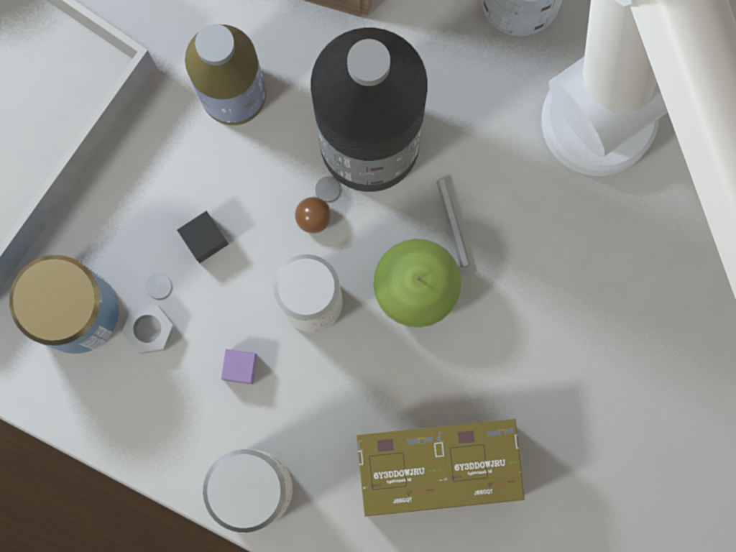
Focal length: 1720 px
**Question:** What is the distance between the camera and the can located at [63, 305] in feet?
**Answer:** The camera sees the can located at [63, 305] at a depth of 4.6 ft.

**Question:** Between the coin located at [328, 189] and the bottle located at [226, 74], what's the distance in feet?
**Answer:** The estimated distance from the bottle located at [226, 74] to the coin located at [328, 189] is 0.6 ft.

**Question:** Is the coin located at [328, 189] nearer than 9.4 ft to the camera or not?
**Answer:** Yep.

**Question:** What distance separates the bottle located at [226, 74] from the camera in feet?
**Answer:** The distance between the lens and the bottle located at [226, 74] is 4.5 ft.

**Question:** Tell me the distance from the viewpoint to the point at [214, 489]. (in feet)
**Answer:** Seen from the camera, the point at [214, 489] lies at a depth of 4.5 ft.

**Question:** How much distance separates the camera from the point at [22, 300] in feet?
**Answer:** The estimated depth of the point at [22, 300] from the camera is 4.6 ft.

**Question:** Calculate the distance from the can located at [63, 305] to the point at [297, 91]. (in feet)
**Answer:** The Euclidean distance from the can located at [63, 305] to the point at [297, 91] measures 1.0 ft.

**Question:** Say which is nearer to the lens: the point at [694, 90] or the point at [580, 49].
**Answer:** Checking the point at [694, 90] against the point at [580, 49], the one with less depth is the point at [694, 90].

